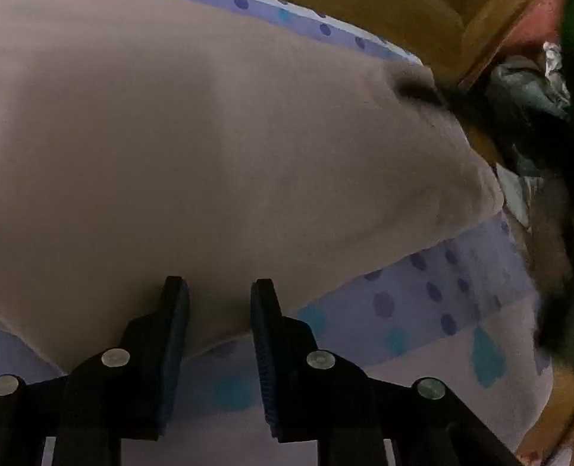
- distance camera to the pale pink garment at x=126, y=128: 14.0 centimeters.
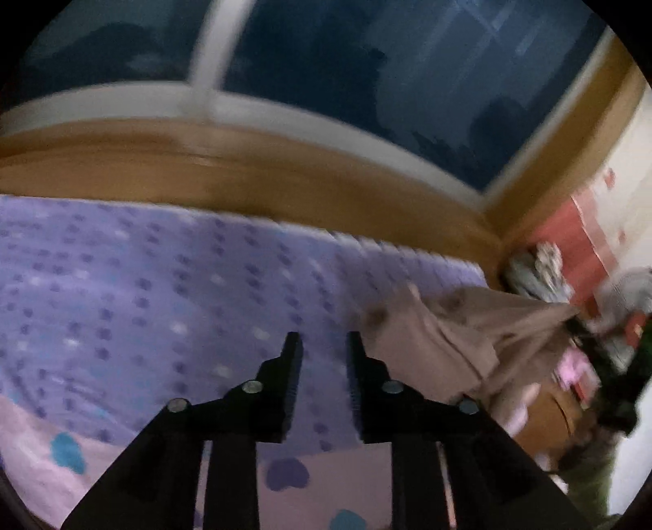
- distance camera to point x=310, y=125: 34.0 centimeters.
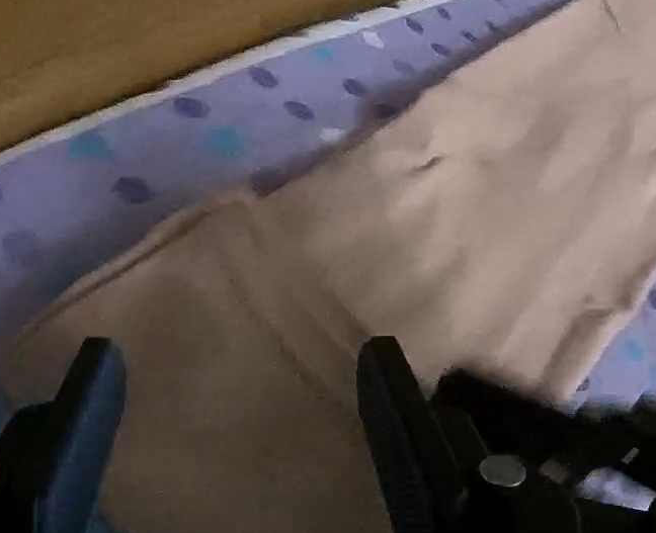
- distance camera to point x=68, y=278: 17.1 centimeters.
